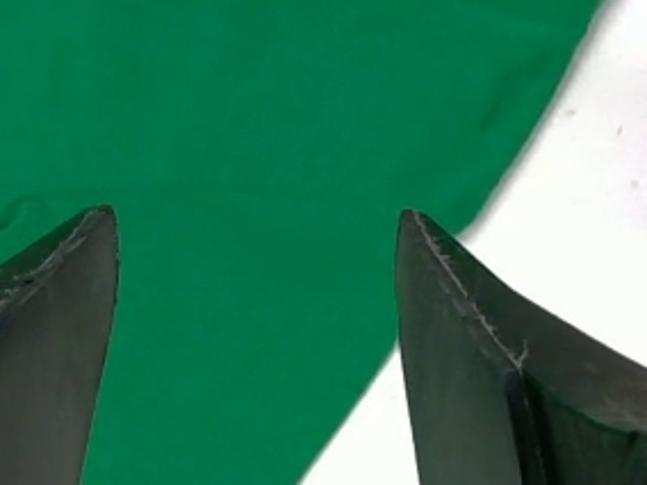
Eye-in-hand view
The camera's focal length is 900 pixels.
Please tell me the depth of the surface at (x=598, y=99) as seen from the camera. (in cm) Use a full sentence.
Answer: The range from the camera to the surface at (x=598, y=99) is 36.1 centimeters.
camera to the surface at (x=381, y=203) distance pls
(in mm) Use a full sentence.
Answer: The surface at (x=381, y=203) appears at a camera distance of 370 millimeters.
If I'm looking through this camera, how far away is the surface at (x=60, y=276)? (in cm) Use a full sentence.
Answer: The surface at (x=60, y=276) lies at roughly 11.2 centimeters from the camera.
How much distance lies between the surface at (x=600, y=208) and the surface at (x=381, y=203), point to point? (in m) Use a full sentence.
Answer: The actual distance between the surface at (x=600, y=208) and the surface at (x=381, y=203) is close to 0.087 meters.
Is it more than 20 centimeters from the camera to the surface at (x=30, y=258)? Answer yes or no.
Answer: No
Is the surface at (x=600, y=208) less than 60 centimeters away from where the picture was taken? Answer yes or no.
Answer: Yes
